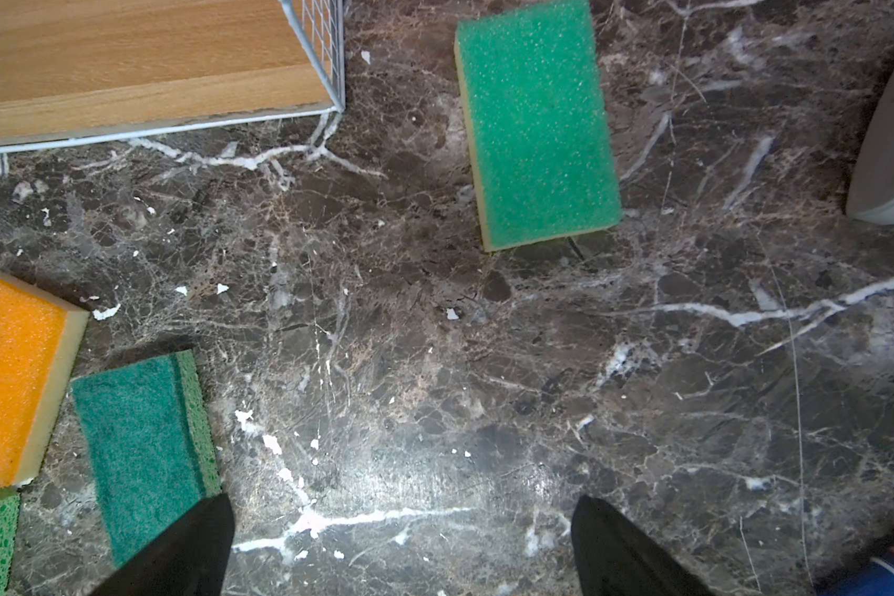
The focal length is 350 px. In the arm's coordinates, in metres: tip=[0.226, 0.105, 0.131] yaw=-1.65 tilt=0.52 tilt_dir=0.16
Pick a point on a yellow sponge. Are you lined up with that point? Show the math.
Yellow sponge: pixel (20, 329)
Spot straight below the gripper: (427, 410)
Offset right in the picture ≈ -0.262 m
Offset up in the picture ≈ 0.044 m
Picture right, in the arm's axes = (cos(yaw), sin(yaw)) = (cos(-1.65), sin(-1.65)) = (-0.079, -0.997)
Picture up, in the arm's axes = (-sin(yaw), cos(yaw)) = (0.997, -0.079)
Move = offset right × picture right + offset up × picture up = -0.262 × (-0.079, -0.997) + 0.044 × (0.997, -0.079) = (0.065, 0.258) m
Target = tip + move = (0.226, 0.105) + (0.065, 0.258) = (0.291, 0.363) m
Distance to move = √(0.065² + 0.258²) = 0.266 m
Lined up (within 0.02 m)? 0.266 ≥ 0.02, so no
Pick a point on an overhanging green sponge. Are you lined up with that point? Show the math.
Overhanging green sponge: pixel (139, 404)
Spot straight below the gripper: (427, 410)
Offset right in the picture ≈ -0.177 m
Offset up in the picture ≈ 0.002 m
Picture right, in the arm's axes = (cos(yaw), sin(yaw)) = (cos(-1.65), sin(-1.65)) = (-0.079, -0.997)
Picture up, in the arm's axes = (-sin(yaw), cos(yaw)) = (0.997, -0.079)
Move = offset right × picture right + offset up × picture up = -0.177 × (-0.079, -0.997) + 0.002 × (0.997, -0.079) = (0.016, 0.176) m
Target = tip + move = (0.226, 0.105) + (0.016, 0.176) = (0.242, 0.281) m
Distance to move = √(0.016² + 0.176²) = 0.177 m
Lined up (within 0.02 m)? 0.177 ≥ 0.02, so no
